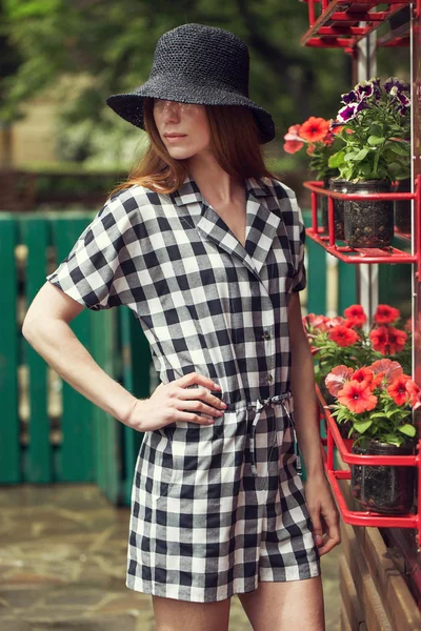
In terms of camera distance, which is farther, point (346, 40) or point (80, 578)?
point (80, 578)

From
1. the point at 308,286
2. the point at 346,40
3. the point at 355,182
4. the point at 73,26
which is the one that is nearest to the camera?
the point at 355,182

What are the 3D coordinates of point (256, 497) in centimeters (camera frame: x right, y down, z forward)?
(10, 41, 239)

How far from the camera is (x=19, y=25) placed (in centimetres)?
1596

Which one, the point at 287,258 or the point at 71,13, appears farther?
the point at 71,13

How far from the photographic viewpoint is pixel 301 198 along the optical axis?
18.5 meters

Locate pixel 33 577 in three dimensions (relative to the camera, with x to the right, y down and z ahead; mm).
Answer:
(-793, 1174, 4793)

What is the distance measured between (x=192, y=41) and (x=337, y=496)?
109cm

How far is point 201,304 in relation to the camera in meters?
2.34

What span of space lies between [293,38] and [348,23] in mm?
11702

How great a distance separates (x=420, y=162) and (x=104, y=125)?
45.1ft

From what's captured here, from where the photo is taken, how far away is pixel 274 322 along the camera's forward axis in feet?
7.91

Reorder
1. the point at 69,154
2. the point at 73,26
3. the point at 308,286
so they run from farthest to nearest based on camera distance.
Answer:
the point at 69,154
the point at 73,26
the point at 308,286

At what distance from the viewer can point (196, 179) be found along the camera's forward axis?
2.47 meters

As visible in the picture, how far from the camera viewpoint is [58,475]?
6152 mm

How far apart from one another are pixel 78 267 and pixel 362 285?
1413 millimetres

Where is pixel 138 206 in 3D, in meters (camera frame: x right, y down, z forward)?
(-0.16, -0.24, 2.36)

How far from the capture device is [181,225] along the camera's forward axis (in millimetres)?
2381

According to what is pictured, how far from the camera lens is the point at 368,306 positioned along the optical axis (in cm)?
350

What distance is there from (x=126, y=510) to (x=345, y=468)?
246 centimetres

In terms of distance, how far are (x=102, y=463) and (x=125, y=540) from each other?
0.76 m

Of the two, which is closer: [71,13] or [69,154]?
[71,13]

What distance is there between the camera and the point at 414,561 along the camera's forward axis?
243 cm
